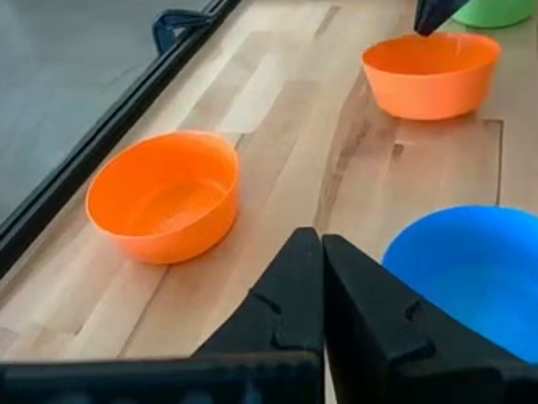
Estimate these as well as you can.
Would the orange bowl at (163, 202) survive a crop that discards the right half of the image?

yes

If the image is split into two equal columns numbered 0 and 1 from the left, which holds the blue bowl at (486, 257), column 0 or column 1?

column 1

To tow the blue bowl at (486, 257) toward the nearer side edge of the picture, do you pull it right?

yes

